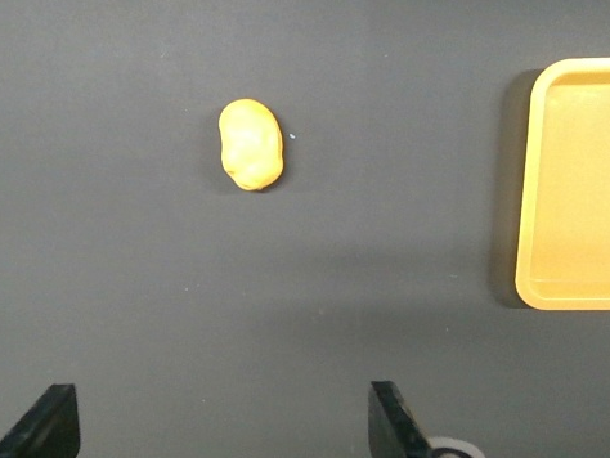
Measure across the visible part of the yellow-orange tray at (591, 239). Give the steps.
Actual span ≈ 26.3 cm
Edges: (590, 59), (590, 309)
Apparent span = 309 - 59 = 250 px
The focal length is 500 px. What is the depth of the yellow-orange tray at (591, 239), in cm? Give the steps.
Distance from the camera = focal length * actual span / apparent span = 500 * 26.3 / 250 = 52.6 cm
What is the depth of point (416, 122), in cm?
53.7
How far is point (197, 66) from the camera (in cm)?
53.8
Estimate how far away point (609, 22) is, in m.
0.51
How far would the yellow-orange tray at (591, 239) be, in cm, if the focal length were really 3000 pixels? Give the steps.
Distance from the camera = focal length * actual span / apparent span = 3000 * 26.3 / 250 = 315.6 cm
